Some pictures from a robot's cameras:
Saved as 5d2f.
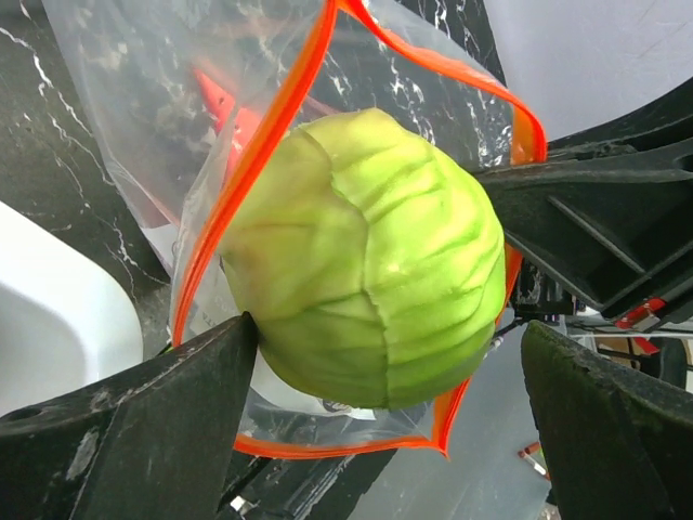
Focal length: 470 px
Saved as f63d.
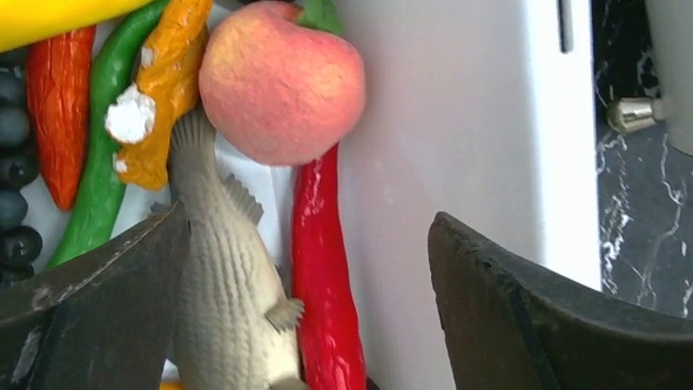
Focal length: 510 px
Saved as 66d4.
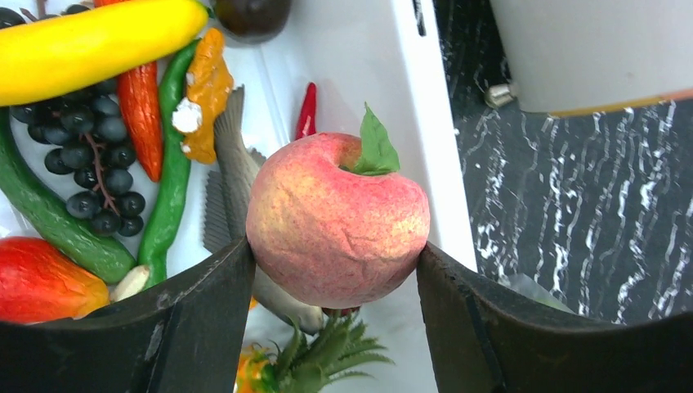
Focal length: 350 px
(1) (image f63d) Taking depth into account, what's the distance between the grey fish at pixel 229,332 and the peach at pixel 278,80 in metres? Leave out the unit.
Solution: 0.121
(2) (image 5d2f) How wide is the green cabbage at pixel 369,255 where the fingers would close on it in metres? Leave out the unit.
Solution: 0.084
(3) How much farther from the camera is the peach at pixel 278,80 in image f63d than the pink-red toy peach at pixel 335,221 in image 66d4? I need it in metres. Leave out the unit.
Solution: 0.084
